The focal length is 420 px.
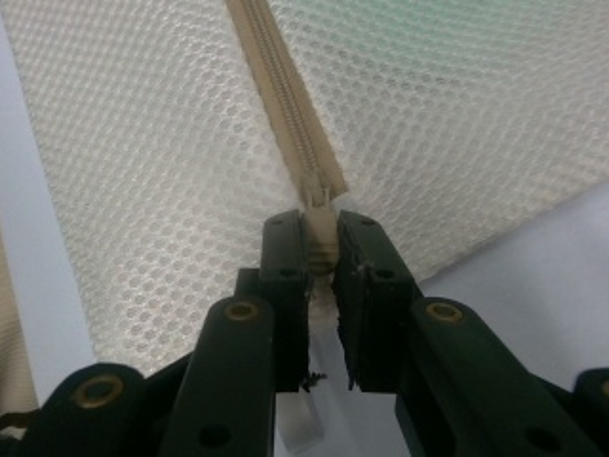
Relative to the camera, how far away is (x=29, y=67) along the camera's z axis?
0.150 metres

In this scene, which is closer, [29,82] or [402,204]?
[402,204]

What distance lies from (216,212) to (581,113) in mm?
122

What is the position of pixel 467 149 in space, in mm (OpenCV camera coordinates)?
(53, -26, 139)

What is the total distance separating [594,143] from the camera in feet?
0.453

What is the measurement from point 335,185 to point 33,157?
0.110 metres

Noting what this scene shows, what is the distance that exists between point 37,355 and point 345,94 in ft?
0.434

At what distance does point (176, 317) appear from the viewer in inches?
4.25

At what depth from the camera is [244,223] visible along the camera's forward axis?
11.8cm

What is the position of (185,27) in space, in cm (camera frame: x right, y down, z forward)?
(-4.2, -7.1, 14.3)

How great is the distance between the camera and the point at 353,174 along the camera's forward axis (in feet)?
0.401

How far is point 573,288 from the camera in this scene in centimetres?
13.5

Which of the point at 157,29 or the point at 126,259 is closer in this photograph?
the point at 126,259

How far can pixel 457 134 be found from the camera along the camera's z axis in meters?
0.140

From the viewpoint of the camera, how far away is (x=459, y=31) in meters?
0.148

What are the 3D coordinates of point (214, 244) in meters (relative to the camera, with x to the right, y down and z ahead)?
(-0.026, 0.005, 0.115)

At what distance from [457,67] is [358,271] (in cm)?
9.9

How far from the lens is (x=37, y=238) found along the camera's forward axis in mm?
136

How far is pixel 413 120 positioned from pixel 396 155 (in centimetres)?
1.3

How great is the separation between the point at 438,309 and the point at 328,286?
36 mm

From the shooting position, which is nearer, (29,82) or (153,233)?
(153,233)
